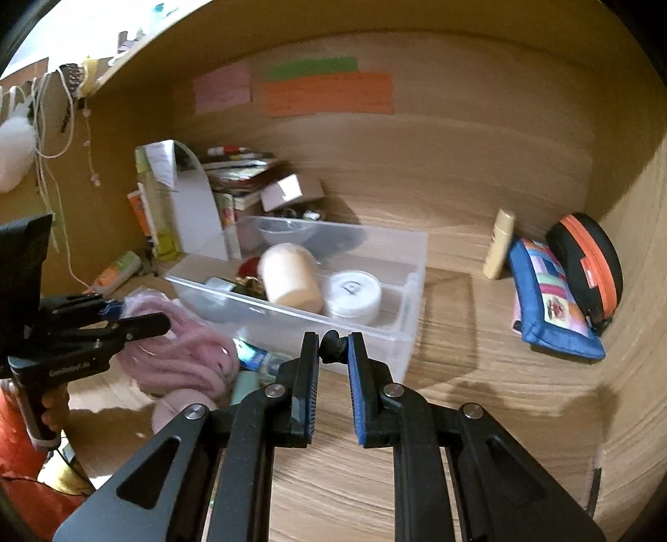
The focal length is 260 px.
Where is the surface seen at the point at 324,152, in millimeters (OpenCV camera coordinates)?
(-14, -188, 380)

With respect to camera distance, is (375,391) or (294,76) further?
(294,76)

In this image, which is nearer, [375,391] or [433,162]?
[375,391]

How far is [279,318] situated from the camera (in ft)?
0.69

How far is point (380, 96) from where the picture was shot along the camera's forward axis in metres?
0.30

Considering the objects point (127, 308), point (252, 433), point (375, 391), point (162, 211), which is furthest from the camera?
point (162, 211)

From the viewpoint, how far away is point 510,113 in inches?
9.39

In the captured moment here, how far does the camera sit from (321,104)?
13.19 inches

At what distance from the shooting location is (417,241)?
0.30 meters

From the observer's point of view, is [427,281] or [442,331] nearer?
[442,331]

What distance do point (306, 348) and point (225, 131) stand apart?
1.552 feet

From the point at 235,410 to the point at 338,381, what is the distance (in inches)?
6.47

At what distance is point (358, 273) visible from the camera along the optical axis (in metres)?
0.30

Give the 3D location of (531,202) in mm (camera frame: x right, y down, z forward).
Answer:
(291, -102, 289)

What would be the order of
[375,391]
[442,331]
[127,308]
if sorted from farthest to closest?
[442,331]
[127,308]
[375,391]

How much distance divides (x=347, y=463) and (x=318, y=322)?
0.11 meters

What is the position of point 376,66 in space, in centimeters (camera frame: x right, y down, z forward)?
(6.1, -28.6, 27.4)

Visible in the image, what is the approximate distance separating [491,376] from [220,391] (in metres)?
0.26

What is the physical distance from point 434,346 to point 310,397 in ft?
0.69

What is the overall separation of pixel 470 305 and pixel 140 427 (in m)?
0.40

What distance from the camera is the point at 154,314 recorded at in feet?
0.54

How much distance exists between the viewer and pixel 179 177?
34.9 centimetres

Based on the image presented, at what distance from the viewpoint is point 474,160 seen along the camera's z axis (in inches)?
11.83
